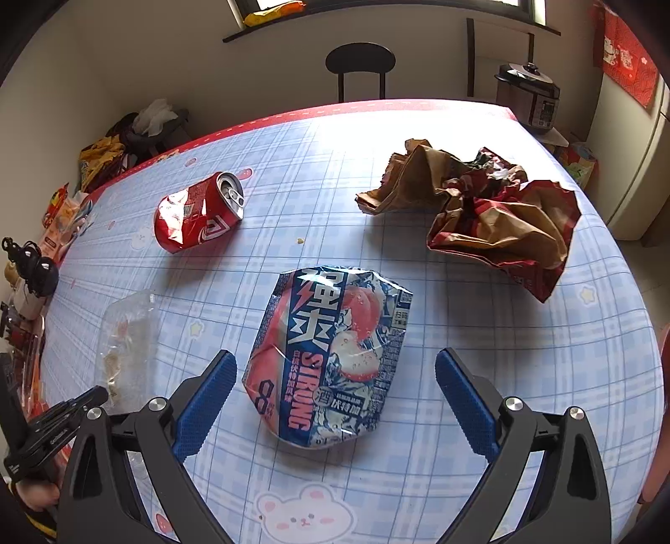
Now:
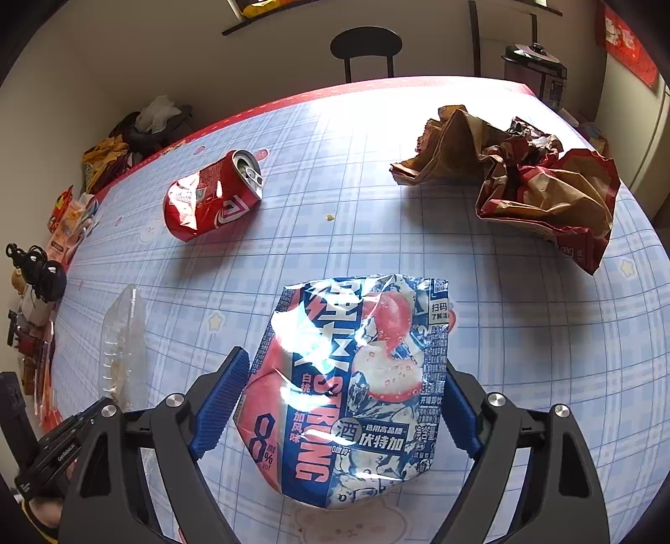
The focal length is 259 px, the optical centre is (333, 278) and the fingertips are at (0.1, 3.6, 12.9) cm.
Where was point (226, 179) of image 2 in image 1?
[210, 199]
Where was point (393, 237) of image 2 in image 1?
[353, 262]
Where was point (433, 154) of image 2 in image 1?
[393, 187]
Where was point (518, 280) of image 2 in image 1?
[467, 306]
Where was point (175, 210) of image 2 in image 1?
[164, 224]
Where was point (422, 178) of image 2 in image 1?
[382, 209]
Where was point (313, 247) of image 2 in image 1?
[283, 267]
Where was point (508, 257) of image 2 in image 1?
[460, 283]
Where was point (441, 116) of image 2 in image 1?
[407, 149]
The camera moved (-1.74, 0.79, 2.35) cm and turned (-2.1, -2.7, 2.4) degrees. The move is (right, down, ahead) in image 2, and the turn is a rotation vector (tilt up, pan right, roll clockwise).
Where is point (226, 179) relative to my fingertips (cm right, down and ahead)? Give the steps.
Same point in image 1: (210, 199)
Lens distortion: too large to triangulate
Depth by eye ≈ 19.5 cm
Right of the camera ≈ -9.1 cm
Down from the camera ≈ -8.5 cm
Offset = (right, down, depth) − fingertips = (-9.1, -8.5, 19.5) − (0.1, 3.6, 12.9) = (-9.2, -12.1, 6.6) cm
Between the fingers? no
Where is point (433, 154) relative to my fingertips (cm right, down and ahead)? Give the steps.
Same point in image 1: (393, 187)
Lens distortion: too large to triangulate
Depth by eye ≈ 14.7 cm
Right of the camera ≈ 6.6 cm
Down from the camera ≈ -8.2 cm
Offset = (right, down, depth) − fingertips = (6.6, -8.2, 14.7) − (0.1, 3.6, 12.9) = (6.5, -11.8, 1.8) cm
Between the fingers? no
